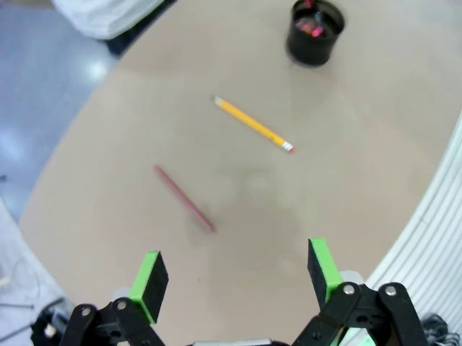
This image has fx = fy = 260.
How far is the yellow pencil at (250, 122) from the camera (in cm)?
43.0
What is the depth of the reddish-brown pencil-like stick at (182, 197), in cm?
42.7
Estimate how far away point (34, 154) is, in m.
1.499
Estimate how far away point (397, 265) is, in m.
0.502
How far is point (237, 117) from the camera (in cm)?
41.7
